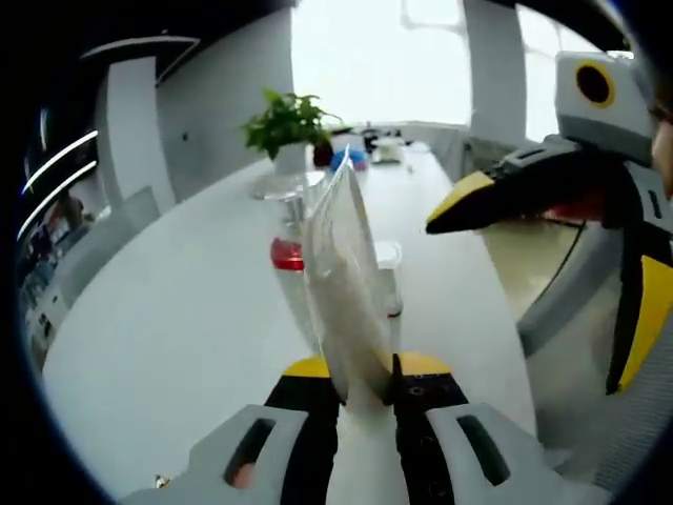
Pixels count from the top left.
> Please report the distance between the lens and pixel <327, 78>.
around 1.57 meters
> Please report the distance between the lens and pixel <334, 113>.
around 1.79 meters
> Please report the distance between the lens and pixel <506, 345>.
around 0.19 meters
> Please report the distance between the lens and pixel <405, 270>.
around 0.30 meters
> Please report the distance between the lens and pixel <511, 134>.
around 1.50 meters
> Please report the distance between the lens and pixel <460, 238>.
around 0.36 meters
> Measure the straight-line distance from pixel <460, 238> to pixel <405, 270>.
around 0.14 meters
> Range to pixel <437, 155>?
around 1.82 meters
